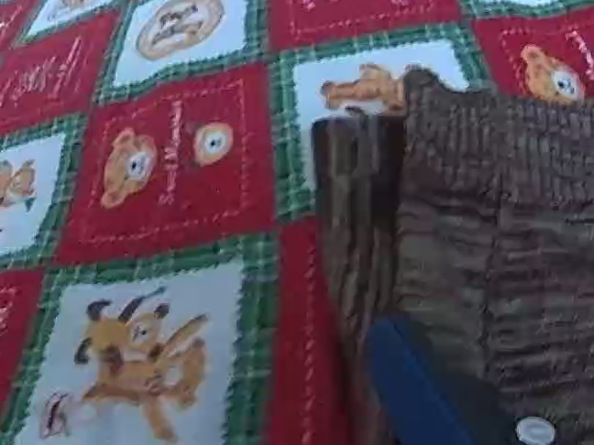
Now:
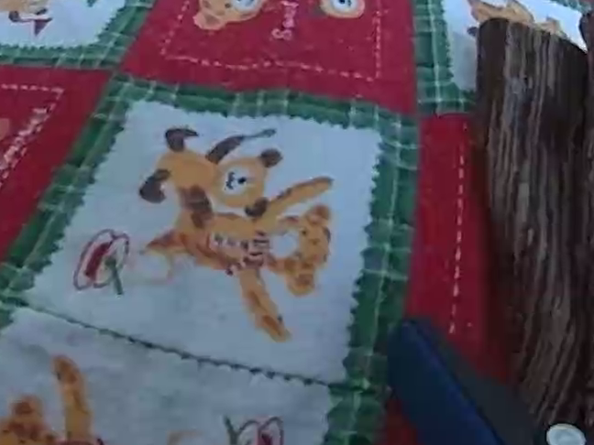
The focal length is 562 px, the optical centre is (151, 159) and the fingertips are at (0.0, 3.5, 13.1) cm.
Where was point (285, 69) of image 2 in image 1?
[170, 231]
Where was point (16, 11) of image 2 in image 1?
out of view
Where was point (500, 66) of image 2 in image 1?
[327, 168]
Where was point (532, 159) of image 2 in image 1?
[362, 244]
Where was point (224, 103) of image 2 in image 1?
[128, 271]
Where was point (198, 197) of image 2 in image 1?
[113, 353]
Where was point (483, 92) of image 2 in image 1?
[319, 194]
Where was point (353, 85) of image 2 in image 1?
[222, 225]
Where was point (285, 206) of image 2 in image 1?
[173, 346]
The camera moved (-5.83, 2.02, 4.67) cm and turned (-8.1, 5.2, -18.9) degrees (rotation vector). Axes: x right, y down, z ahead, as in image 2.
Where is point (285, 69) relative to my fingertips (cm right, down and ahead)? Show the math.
Match in image 1: (170, 231)
Lens distortion: small
Without the rotation = (170, 231) rotated by (8.1, -5.2, 18.9) degrees = (109, 147)
Parallax in x = 109 - 285 = -176 px
Pixels from centre = 109 - 151 = -42 px
Depth = (focal length * move right - pixels from centre * move ahead) / parallax = (562 * (-5.83) - (-42) * 4.67) / (-176) = (-3276.46 - (-196.14)) / (-176) = -3080.32 / (-176) = 17.5 cm
Right of the camera ~ 4.3 cm
Down from the camera ~ -2.9 cm
Offset = (right, down, depth) - fingertips = (4.3, -2.9, 17.5) - (0.0, 3.5, 13.1) = (4.3, -6.4, 4.4) cm
If I closed now, would that point be between the fingertips? no
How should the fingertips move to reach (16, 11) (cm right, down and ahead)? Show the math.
Match in image 1: out of view, so can't triangulate
Depth by eye ~ 21.3 cm
Right of the camera ~ -5.4 cm
Down from the camera ~ -5.9 cm
Offset = (right, down, depth) - fingertips = (-5.4, -5.9, 21.3) - (0.0, 3.5, 13.1) = (-5.4, -9.4, 8.2) cm
If I closed now, would that point be between the fingertips? no
